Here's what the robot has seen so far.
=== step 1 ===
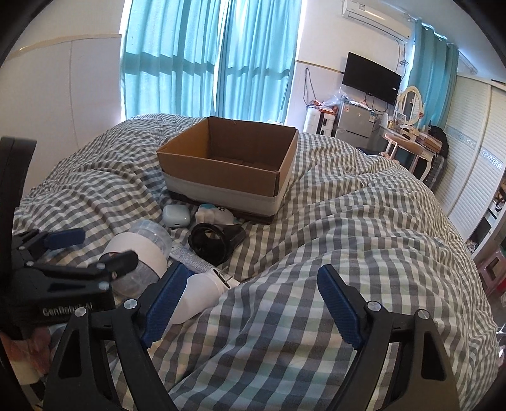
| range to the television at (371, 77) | 60.0 in |
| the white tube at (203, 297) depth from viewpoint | 6.5 in |
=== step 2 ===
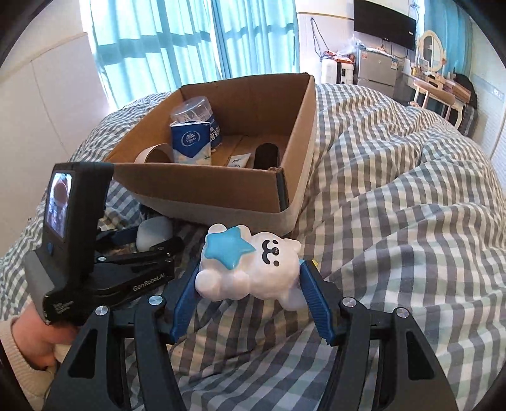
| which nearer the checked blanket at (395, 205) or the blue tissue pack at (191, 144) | the checked blanket |
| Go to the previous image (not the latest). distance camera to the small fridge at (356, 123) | 66.1 in |
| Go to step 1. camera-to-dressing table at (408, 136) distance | 61.7 in |
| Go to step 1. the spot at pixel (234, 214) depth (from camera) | 13.2 in |
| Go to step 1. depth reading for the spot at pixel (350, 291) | 3.2 in |
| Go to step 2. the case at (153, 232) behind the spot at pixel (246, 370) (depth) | 4.2 in |
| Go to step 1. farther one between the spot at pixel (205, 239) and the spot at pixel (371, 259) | the spot at pixel (205, 239) |
